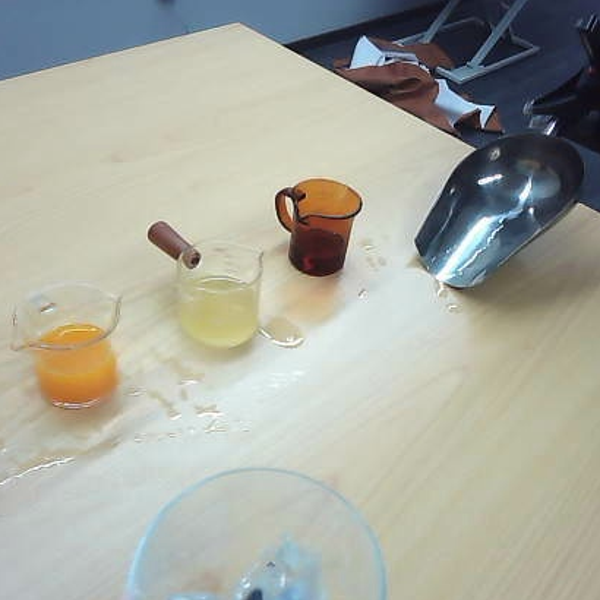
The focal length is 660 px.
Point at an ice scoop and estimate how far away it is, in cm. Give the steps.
Location: (501, 208)
Edge pixels: (420, 260), (570, 144)
Size in pixels = √((570 − 420)² + (260 − 144)²) = 190 px
Real size ≈ 17.2 cm
Distance from the camera = focal length × real size / size in pixels = 660 × 17.2 / 190 = 59.7 cm
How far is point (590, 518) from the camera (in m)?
0.44
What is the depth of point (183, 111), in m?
0.73
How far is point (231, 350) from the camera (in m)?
0.49
